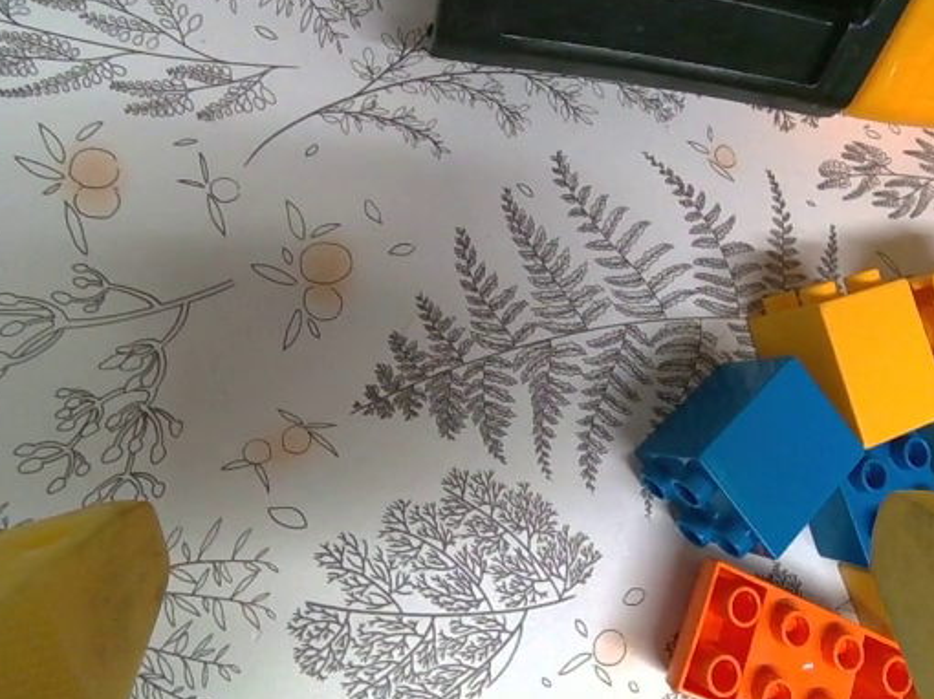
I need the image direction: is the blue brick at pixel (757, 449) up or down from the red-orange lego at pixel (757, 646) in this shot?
up
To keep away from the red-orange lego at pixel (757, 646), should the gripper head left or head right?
left
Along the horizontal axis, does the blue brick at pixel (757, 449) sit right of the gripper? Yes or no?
Yes
